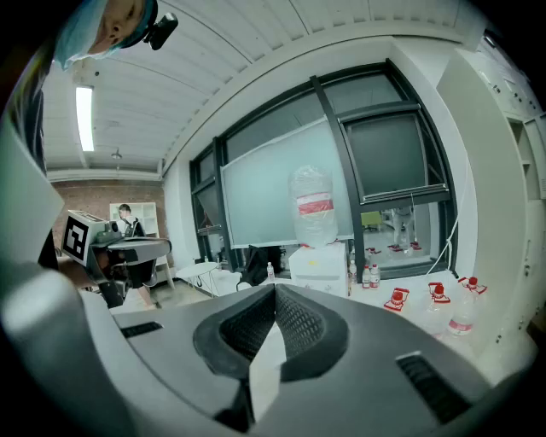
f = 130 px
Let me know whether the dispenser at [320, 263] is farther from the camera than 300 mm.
yes
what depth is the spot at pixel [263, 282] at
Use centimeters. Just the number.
149
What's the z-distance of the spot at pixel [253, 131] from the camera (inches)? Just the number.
67
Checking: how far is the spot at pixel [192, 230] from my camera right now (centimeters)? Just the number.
242
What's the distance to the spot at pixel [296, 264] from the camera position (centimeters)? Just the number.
71
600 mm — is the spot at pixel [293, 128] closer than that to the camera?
no
